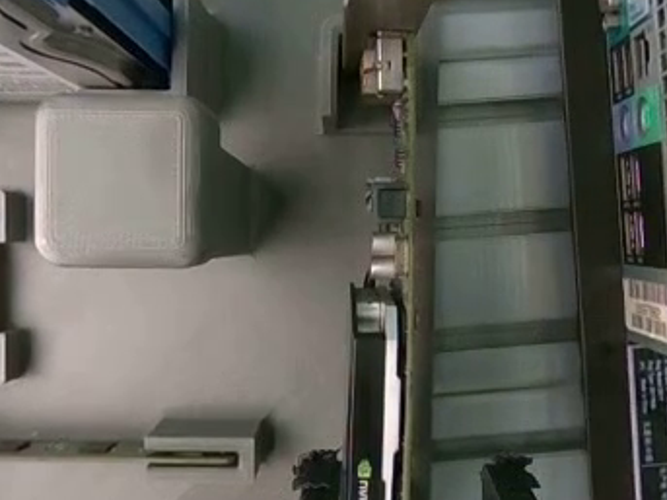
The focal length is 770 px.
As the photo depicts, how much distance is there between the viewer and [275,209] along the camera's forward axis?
26.9 cm

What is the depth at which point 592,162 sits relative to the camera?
0.253m

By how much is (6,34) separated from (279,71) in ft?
0.367

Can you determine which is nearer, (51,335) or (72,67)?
(72,67)

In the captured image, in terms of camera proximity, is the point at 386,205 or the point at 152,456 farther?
the point at 152,456

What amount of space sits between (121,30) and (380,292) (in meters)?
0.092

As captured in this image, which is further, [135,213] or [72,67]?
[72,67]

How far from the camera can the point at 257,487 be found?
270 mm

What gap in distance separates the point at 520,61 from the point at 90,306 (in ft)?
0.570

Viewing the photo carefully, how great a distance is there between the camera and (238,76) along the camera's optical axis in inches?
10.56

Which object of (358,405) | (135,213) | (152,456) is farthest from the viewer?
(152,456)

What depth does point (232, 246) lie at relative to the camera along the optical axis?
0.709 feet

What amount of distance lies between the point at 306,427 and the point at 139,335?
0.219 feet

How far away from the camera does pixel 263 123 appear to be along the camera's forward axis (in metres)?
0.268

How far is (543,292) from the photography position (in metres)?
0.270

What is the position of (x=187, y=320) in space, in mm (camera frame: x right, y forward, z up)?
(-51, 270, -24)

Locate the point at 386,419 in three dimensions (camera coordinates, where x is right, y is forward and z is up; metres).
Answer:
(0.013, 0.193, -0.043)

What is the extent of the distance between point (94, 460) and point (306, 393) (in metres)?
0.072

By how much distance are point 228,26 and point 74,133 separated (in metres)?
0.151

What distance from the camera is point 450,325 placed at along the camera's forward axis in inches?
10.77

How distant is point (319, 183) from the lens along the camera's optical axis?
0.268 metres

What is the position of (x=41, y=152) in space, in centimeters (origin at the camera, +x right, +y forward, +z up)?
(-4.9, 13.0, 1.6)

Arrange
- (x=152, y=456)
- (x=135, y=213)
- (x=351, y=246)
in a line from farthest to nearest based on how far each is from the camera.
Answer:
(x=351, y=246) → (x=152, y=456) → (x=135, y=213)
